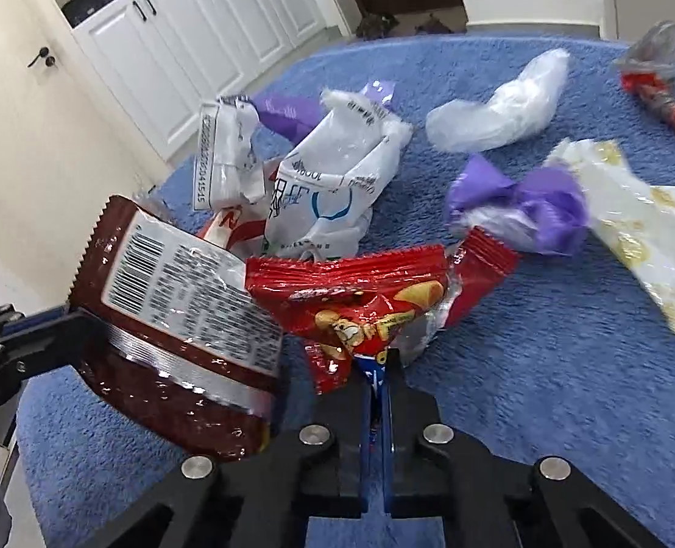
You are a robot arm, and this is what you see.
Question: hey which is further back, the spot at column 135, row 529 or the spot at column 203, row 350
Answer: The spot at column 203, row 350.

Question: Estimate the distance that separates the spot at column 203, row 350 and the blue towel-covered counter at column 610, row 428.
Answer: Roughly 0.150 meters.

Question: Let me know the depth of the bright red crinkled snack bag at column 362, row 300.
Answer: Roughly 0.114 meters.

Question: Which is nearer in depth, the blue towel-covered counter at column 610, row 428 or the spot at column 173, row 433?
Answer: The blue towel-covered counter at column 610, row 428.

Question: depth from camera for the spot at column 209, row 64
Answer: Roughly 1.658 meters.

Question: Measure how far the spot at column 332, row 241 and the bright red crinkled snack bag at column 362, row 300 are from each other.
Answer: Roughly 0.064 meters.

Question: Hey, which is nearer the camera, the spot at column 609, row 416 or the spot at column 496, row 542?
Answer: The spot at column 496, row 542.

Question: Compute the depth of the spot at column 332, row 241 in camera coordinates.
Answer: Roughly 0.173 meters.

